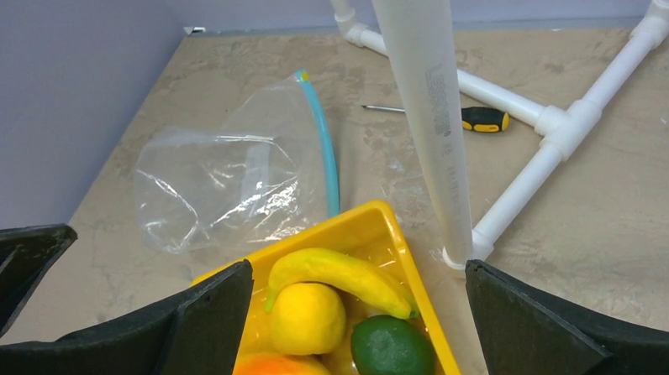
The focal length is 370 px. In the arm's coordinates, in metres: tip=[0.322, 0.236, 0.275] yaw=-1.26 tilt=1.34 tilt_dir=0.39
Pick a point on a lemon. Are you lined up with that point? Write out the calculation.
Lemon: pixel (308, 318)
Where the gripper would land, going straight down: (431, 347)
Offset right in the image ≈ -0.110 m
Offset up in the image ≈ 0.026 m
Image right, in the arm's axes = (cos(yaw), sin(yaw)) = (cos(-1.26), sin(-1.26)) = (0.306, -0.952)
Image up, in the arm's axes = (-sin(yaw), cos(yaw)) = (0.952, 0.306)
Move = offset right · image right + offset up · image up = -0.110 · (0.306, -0.952) + 0.026 · (0.952, 0.306) = (-0.009, 0.113) m
New position = tip + move = (0.322, 0.236) + (-0.009, 0.113) = (0.313, 0.349) m
Length of the move = √((-0.009)² + 0.113²) = 0.113 m
Lined up (within 0.02 m)? 0.113 ≥ 0.02, so no
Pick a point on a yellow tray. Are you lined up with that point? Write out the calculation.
Yellow tray: pixel (362, 234)
Where the gripper would land, going straight down: (431, 347)
Offset right in the image ≈ -0.067 m
Offset up in the image ≈ 0.124 m
Image right, in the arm's axes = (cos(yaw), sin(yaw)) = (cos(-1.26), sin(-1.26)) = (0.306, -0.952)
Image up, in the arm's axes = (-sin(yaw), cos(yaw)) = (0.952, 0.306)
Move = offset right · image right + offset up · image up = -0.067 · (0.306, -0.952) + 0.124 · (0.952, 0.306) = (0.098, 0.102) m
New position = tip + move = (0.322, 0.236) + (0.098, 0.102) = (0.420, 0.338) m
Length of the move = √(0.098² + 0.102²) = 0.141 m
Lined up (within 0.02 m)? 0.141 ≥ 0.02, so no
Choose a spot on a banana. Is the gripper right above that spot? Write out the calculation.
Banana: pixel (315, 264)
Where the gripper would land, going straight down: (431, 347)
Offset right in the image ≈ -0.103 m
Offset up in the image ≈ 0.077 m
Image right, in the arm's axes = (cos(yaw), sin(yaw)) = (cos(-1.26), sin(-1.26)) = (0.306, -0.952)
Image up, in the arm's axes = (-sin(yaw), cos(yaw)) = (0.952, 0.306)
Move = offset right · image right + offset up · image up = -0.103 · (0.306, -0.952) + 0.077 · (0.952, 0.306) = (0.042, 0.122) m
New position = tip + move = (0.322, 0.236) + (0.042, 0.122) = (0.364, 0.358) m
Length of the move = √(0.042² + 0.122²) = 0.129 m
Lined up (within 0.02 m)? 0.129 ≥ 0.02, so no
